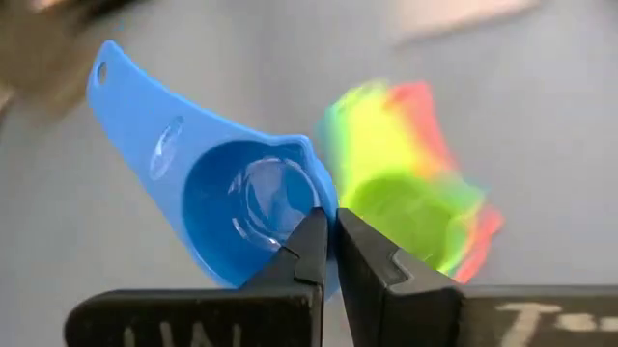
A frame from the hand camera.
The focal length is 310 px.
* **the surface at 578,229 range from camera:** 183 mm
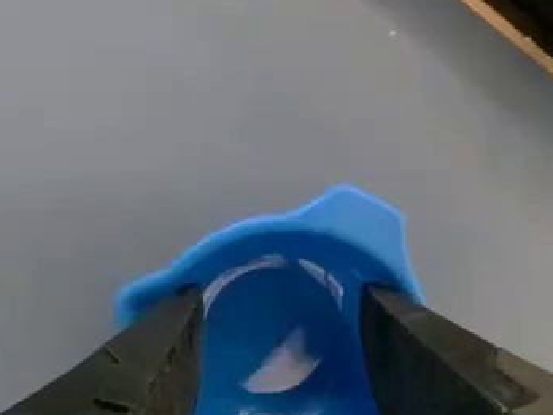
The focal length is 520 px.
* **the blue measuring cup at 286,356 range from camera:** 116 mm
